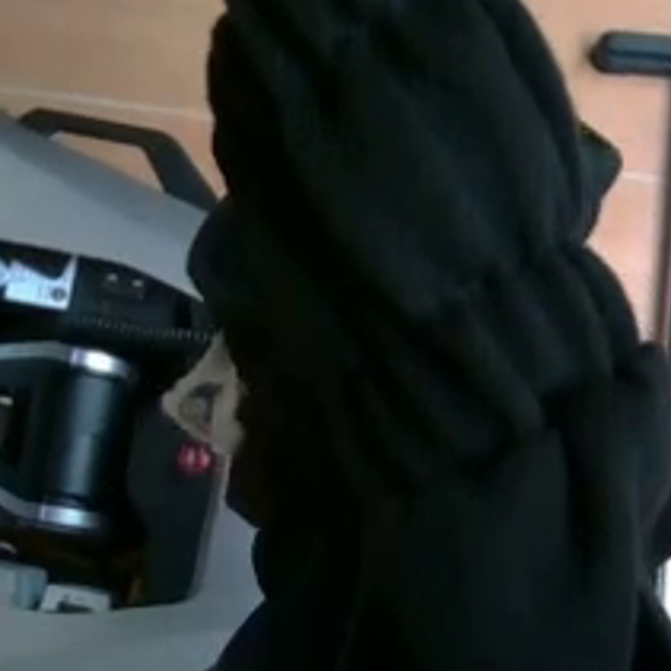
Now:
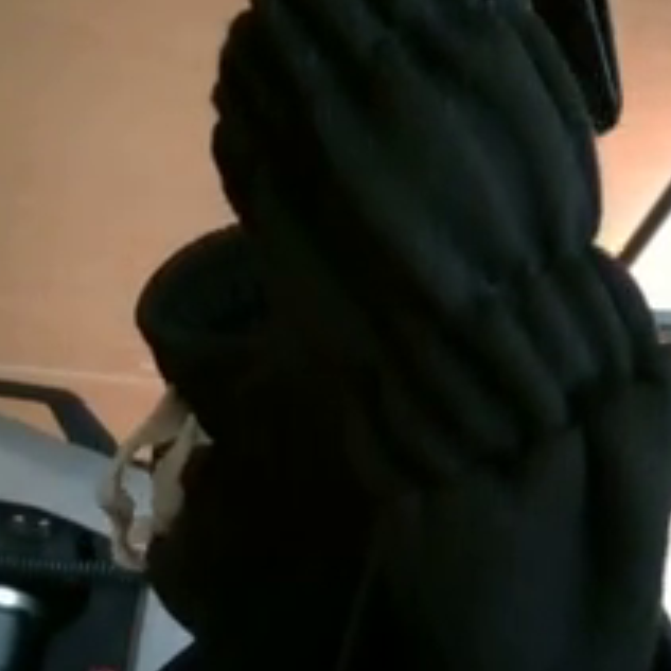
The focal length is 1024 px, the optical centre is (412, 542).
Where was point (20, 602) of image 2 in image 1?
[115, 368]
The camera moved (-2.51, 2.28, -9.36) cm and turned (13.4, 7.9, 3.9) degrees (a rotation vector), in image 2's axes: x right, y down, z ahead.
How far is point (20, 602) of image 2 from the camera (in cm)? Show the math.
Same point in image 1: (115, 368)
Lens distortion: small
Corrected for the turn = (115, 368) rotated by (-13.4, -7.9, -3.9) degrees = (-46, 633)
Disparity in x = -46 - 20 = -66 px
Pixels from centre = -46 - 412 = -458 px
Depth = (focal length * move right - pixels from centre * move ahead) / disparity = (1024 * (-2.51) - (-458) * (-9.36)) / (-66) = (-2570.24 - 4286.88) / (-66) = -6857.12 / (-66) = 103.9 cm
